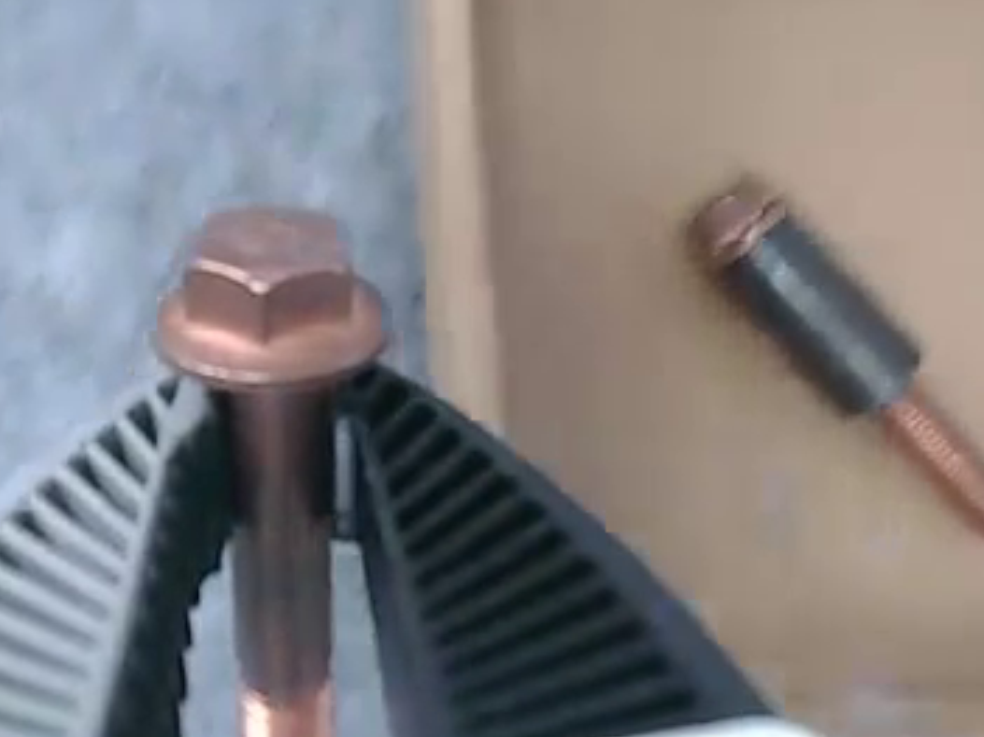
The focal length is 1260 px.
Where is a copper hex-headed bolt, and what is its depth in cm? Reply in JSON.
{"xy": [769, 262], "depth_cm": 21.7}
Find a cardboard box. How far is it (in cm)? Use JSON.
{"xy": [976, 18], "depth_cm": 25.5}
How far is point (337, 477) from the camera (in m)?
0.116
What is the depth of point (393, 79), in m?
0.240
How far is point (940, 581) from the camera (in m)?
0.221
